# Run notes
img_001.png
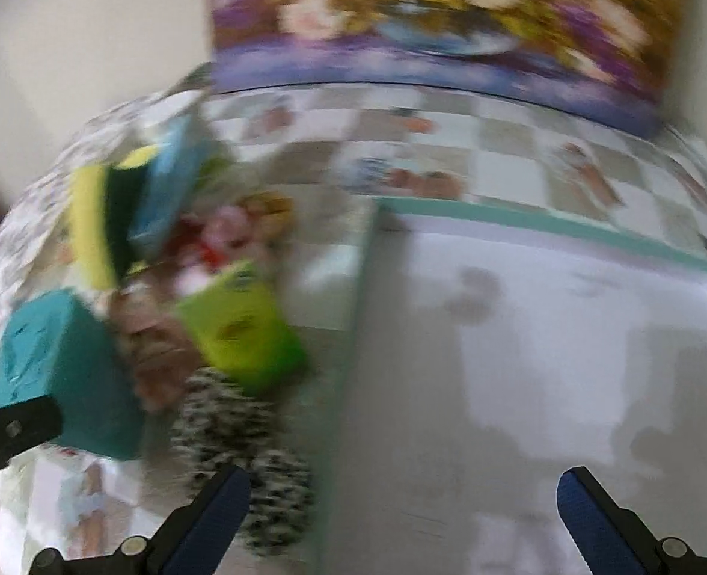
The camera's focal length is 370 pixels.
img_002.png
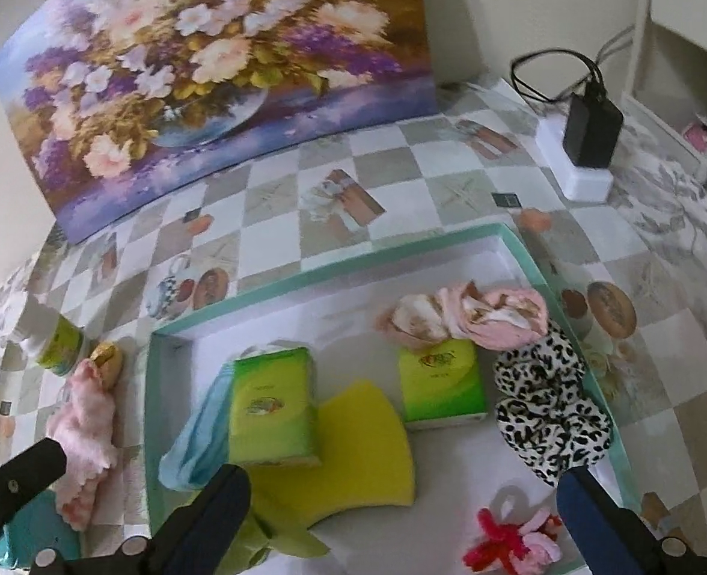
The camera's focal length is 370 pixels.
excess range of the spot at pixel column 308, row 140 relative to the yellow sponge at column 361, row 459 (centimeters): 27.3
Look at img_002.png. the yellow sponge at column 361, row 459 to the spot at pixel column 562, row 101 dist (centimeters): 53.5
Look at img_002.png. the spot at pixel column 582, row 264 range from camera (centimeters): 25.9
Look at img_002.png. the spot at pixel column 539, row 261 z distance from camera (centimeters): 26.9
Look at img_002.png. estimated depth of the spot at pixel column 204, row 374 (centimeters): 26.9
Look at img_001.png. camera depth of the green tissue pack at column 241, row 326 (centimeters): 18.9
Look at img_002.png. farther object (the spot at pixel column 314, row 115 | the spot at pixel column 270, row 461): spot at pixel column 314, row 115
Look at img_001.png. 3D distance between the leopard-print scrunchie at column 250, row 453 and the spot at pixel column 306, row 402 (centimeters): 4.6
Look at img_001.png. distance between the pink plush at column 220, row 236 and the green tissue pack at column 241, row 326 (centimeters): 6.2
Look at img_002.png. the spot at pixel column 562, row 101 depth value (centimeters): 43.0
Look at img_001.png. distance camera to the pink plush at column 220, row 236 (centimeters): 21.5
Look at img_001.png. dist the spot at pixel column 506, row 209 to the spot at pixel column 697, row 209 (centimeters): 26.7
